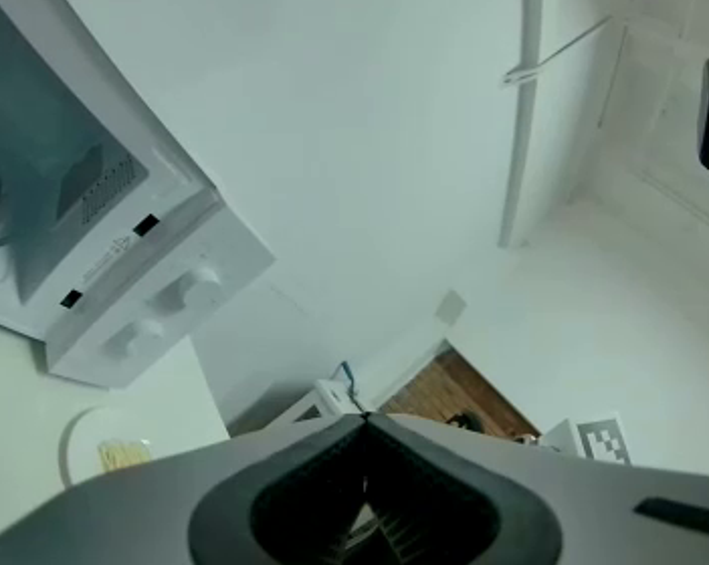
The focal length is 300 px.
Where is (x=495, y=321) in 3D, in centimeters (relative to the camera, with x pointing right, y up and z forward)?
(98.8, -28.4, 201.7)

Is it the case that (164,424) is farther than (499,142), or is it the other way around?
(499,142)

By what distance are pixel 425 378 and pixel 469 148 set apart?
1589mm

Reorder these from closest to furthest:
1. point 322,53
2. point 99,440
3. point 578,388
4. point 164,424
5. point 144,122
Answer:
point 144,122
point 99,440
point 164,424
point 322,53
point 578,388

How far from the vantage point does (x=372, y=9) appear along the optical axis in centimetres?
54.5

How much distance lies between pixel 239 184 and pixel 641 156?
2.578m

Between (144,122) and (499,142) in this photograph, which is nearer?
(144,122)

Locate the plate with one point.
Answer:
(87, 442)

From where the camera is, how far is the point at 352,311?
139.0 cm

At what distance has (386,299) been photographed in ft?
4.977

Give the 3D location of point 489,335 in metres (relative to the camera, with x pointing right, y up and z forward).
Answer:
(0.931, -0.378, 1.992)

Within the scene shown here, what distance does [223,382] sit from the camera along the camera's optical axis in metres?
1.152

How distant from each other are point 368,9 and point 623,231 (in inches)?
103.66

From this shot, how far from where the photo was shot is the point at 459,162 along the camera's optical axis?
113.2cm

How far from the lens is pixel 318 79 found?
0.606 m

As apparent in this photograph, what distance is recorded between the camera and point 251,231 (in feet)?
0.903

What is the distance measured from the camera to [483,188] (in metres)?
1.390

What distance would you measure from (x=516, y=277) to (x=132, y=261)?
7.622 feet
